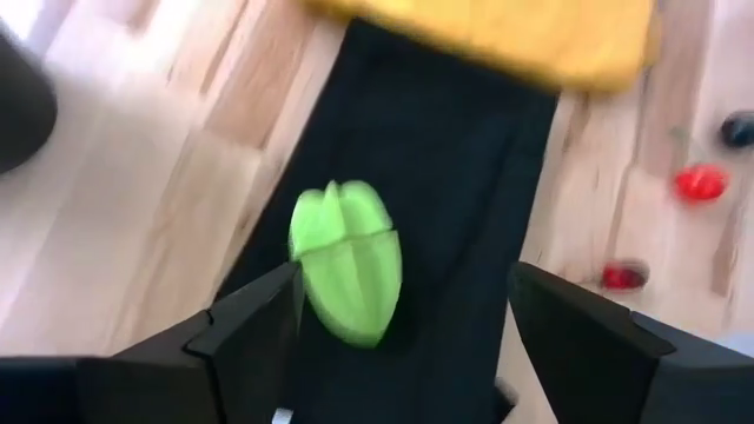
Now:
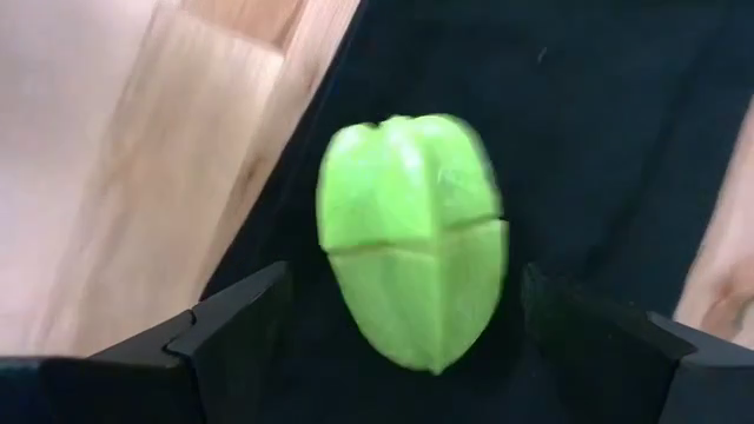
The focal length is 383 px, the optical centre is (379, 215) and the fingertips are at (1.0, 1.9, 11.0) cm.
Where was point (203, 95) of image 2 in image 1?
[215, 179]
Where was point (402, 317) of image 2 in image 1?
[345, 292]
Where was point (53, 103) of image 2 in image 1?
[129, 188]
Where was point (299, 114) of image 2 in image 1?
[274, 184]
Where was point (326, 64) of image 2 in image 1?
[288, 156]
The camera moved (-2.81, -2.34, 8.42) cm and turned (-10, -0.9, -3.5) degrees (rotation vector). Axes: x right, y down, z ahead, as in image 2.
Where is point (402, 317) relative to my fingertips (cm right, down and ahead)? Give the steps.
Same point in image 1: (345, 292)
Lens distortion: small
Without the rotation = (345, 292) rotated by (10, 0.9, 3.5) degrees = (349, 222)
Disparity in y = 222 - 317 = -95 px
Pixels from centre = 222 - 215 = 7 px
Depth = (focal length · move down - pixels from centre · move ahead) / disparity = (383 · (-2.34) - 7 · 8.42) / (-95) = (-896.22 - 58.94) / (-95) = -955.16 / (-95) = 10.1 cm
Right of the camera = (x - centre x) · depth / focal length = (402 - 379) · 10.1 / 383 = 0.6 cm
Down from the camera = (y - centre y) · depth / focal length = (317 - 215) · 10.1 / 383 = 2.7 cm
From the fingertips = (right, down, depth) - fingertips = (0.6, 2.7, 10.1) - (1.0, 1.9, 11.0) = (-0.4, 0.8, -0.9) cm
Between the fingers? yes
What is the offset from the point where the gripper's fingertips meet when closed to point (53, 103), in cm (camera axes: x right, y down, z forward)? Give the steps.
Same point in image 1: (129, 188)
Lens distortion: small
Without the rotation = (129, 188) rotated by (10, 0.9, 3.5) degrees = (134, 104)
Disparity in x = 134 - 53 = 81 px
Pixels from centre = 134 - 379 = -245 px
Depth = (focal length · move right - pixels from centre · move ahead) / disparity = (383 · (-2.81) - (-245) · 8.42) / 81 = (-1076.23 - (-2062.9)) / 81 = 986.67 / 81 = 12.2 cm
Right of the camera = (x - centre x) · depth / focal length = (53 - 379) · 12.2 / 383 = -10.4 cm
Down from the camera = (y - centre y) · depth / focal length = (103 - 215) · 12.2 / 383 = -3.6 cm
From the fingertips = (right, down, depth) - fingertips = (-10.4, -3.6, 12.2) - (1.0, 1.9, 11.0) = (-11.4, -5.5, 1.2) cm
Between the fingers? no
